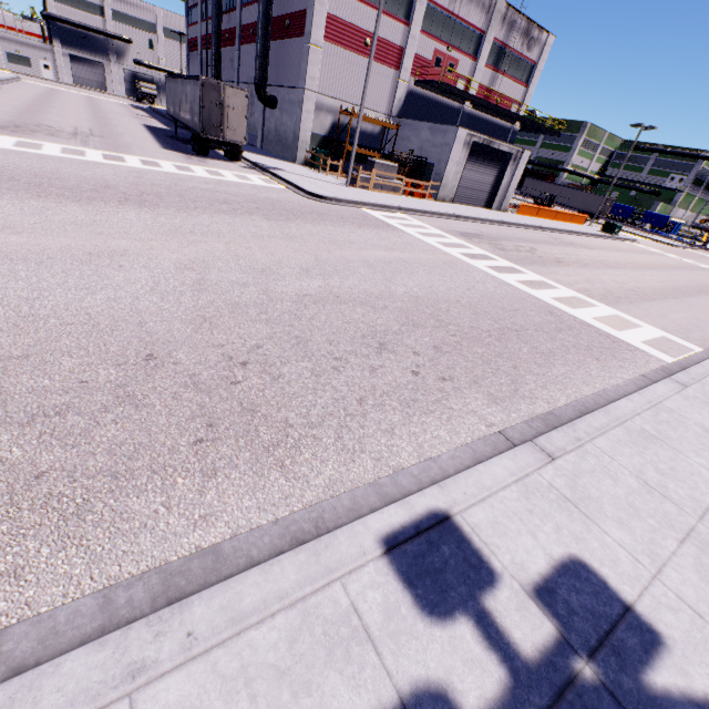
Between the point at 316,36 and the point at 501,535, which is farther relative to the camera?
the point at 316,36

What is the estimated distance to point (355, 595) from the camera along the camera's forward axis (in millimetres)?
2518

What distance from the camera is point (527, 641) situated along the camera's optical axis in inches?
98.6

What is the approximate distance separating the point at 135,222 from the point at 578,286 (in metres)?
15.2

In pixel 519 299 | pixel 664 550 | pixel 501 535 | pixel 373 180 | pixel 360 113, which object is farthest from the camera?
pixel 373 180

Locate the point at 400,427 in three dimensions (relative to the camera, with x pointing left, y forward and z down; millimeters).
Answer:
(-591, 4559, 933)

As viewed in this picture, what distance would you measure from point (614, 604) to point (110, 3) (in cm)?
9614

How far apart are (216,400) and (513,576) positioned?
348cm

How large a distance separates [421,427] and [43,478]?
3884 mm

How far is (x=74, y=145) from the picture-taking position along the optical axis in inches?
630

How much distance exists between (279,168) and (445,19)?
64.5 feet

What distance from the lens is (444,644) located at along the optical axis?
2383 mm

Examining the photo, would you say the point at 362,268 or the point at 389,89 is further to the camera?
the point at 389,89

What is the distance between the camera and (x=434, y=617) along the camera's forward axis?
2.51 m

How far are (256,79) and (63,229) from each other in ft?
92.2

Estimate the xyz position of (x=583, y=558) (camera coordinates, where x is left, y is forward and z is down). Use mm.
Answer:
(-2049, 3176, 1831)

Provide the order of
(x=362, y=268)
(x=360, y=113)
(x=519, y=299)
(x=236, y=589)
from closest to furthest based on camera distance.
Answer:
1. (x=236, y=589)
2. (x=362, y=268)
3. (x=519, y=299)
4. (x=360, y=113)

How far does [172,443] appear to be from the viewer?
3.59 meters

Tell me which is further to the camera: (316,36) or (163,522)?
(316,36)

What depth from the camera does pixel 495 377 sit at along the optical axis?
6.23m

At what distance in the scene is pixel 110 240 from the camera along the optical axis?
25.1ft

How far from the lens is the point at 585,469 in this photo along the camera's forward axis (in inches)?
167

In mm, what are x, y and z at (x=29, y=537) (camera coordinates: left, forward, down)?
(2402, 2619, 1355)
